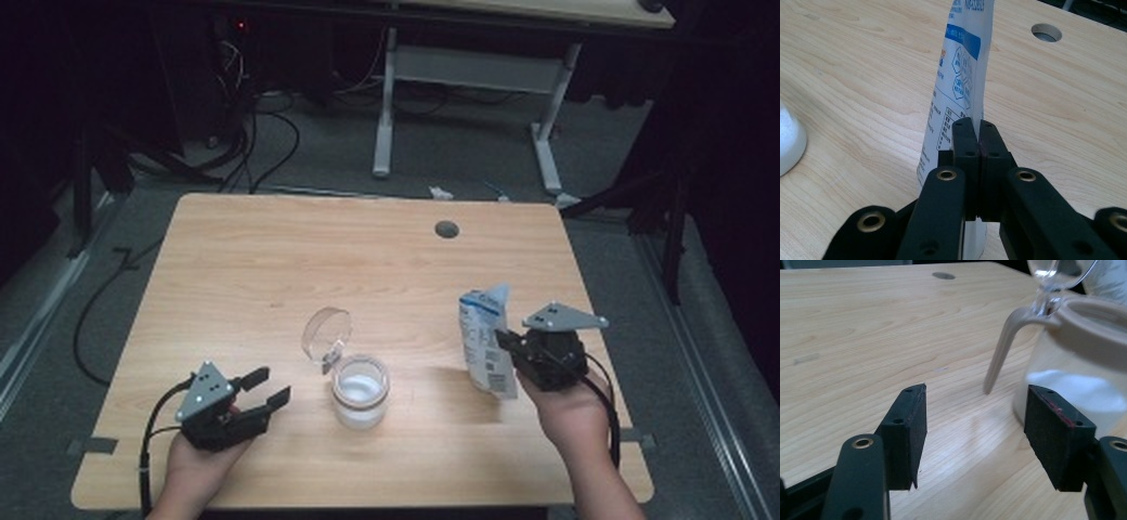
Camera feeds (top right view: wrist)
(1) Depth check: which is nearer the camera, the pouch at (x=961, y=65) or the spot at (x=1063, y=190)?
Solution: the pouch at (x=961, y=65)
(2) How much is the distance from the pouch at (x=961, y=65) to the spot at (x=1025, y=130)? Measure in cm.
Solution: roughly 16.7 centimeters
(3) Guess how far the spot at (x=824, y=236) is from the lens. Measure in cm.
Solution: roughly 19.6 centimeters
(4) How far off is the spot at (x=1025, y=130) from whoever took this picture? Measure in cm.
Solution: roughly 27.1 centimeters
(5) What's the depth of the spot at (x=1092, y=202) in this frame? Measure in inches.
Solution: roughly 9.0 inches
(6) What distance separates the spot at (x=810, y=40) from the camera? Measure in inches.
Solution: roughly 13.0 inches
